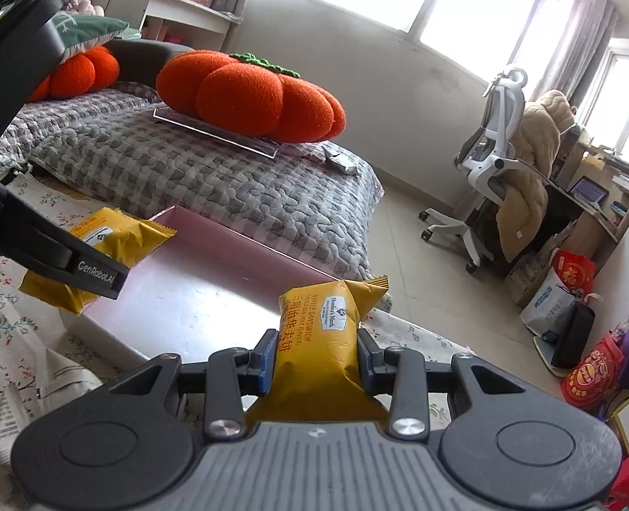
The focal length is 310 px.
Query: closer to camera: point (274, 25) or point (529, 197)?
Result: point (529, 197)
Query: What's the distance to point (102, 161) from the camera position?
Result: 0.35 m
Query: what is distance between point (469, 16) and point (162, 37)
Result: 2.05 m
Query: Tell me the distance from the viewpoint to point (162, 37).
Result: 1.36 m
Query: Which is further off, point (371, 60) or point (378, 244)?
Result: point (371, 60)
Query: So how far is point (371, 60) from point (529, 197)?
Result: 1.34 m
